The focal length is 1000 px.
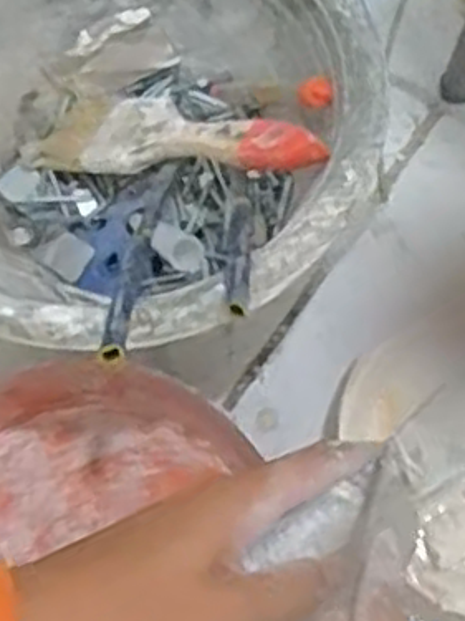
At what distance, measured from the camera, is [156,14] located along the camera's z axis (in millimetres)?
567

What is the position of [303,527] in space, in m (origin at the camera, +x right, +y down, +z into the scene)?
(0.030, 0.088, 0.416)

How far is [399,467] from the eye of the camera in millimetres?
422

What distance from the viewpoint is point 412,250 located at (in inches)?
22.96

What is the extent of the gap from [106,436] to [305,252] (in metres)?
0.184

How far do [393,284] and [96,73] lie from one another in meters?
0.214

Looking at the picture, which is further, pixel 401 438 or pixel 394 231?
pixel 394 231

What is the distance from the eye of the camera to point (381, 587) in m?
0.375

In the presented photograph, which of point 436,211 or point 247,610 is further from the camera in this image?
point 436,211

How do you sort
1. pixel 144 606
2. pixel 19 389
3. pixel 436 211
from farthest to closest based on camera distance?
pixel 436 211 > pixel 19 389 > pixel 144 606

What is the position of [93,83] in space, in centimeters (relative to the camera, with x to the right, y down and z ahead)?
(-8.2, -13.5, 59.4)

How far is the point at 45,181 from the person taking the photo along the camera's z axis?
592 mm

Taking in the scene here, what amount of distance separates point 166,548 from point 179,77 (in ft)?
1.033

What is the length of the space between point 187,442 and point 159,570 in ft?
0.581

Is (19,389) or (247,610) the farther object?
(19,389)

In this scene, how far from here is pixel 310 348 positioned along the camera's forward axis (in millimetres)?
574

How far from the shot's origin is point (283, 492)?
40.4 centimetres

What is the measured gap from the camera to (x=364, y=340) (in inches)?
22.56

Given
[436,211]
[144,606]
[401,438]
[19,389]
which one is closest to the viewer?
[144,606]

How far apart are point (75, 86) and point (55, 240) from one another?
9.3 cm

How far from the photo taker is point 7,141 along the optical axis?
1.907 ft

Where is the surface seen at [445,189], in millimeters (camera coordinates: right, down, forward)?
(128, -72, 586)

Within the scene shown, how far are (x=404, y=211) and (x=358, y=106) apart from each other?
147 millimetres
